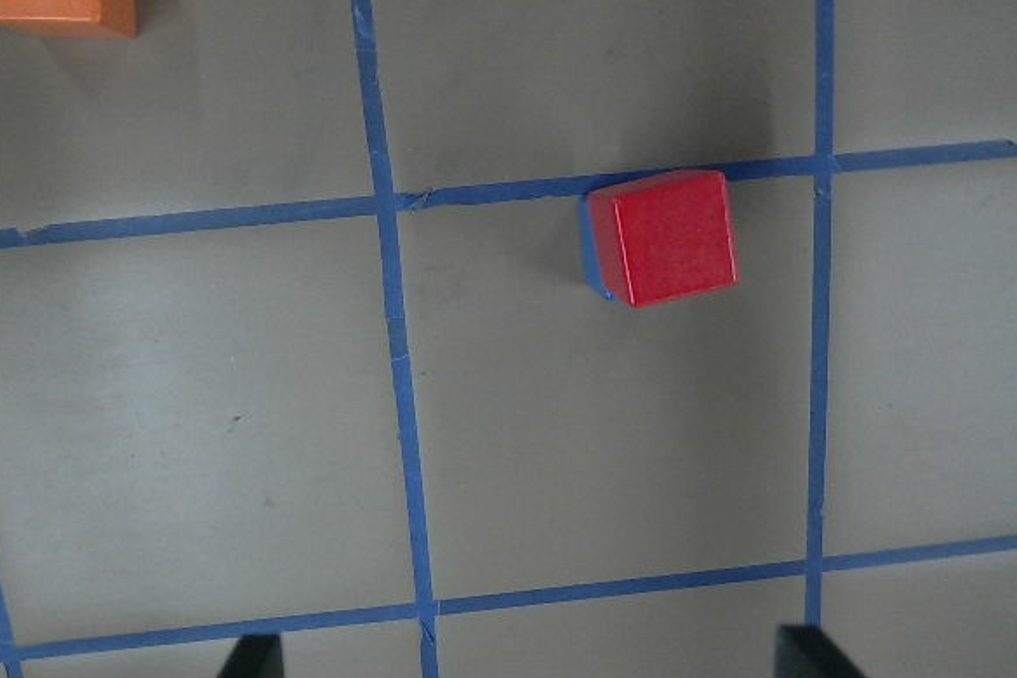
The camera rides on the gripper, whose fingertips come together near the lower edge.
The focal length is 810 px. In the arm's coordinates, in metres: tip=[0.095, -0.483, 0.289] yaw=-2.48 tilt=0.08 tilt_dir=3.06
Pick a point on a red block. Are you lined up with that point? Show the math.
Red block: pixel (663, 237)
Where the gripper would land: (455, 374)
Gap right in the picture ≈ 0.086 m
Gap up in the picture ≈ 0.075 m
Picture right, in the arm's axes = (cos(yaw), sin(yaw)) = (cos(-2.48), sin(-2.48)) = (-0.789, -0.614)
Picture up, in the arm's axes = (-sin(yaw), cos(yaw)) = (0.614, -0.789)
Move = gap right × picture right + gap up × picture up = 0.086 × (-0.789, -0.614) + 0.075 × (0.614, -0.789) = (-0.022, -0.112) m
Target = tip + move = (0.095, -0.483) + (-0.022, -0.112) = (0.073, -0.595) m
Length of the move = √((-0.022)² + (-0.112)²) = 0.114 m
Lined up (within 0.02 m)? 0.114 ≥ 0.02, so no
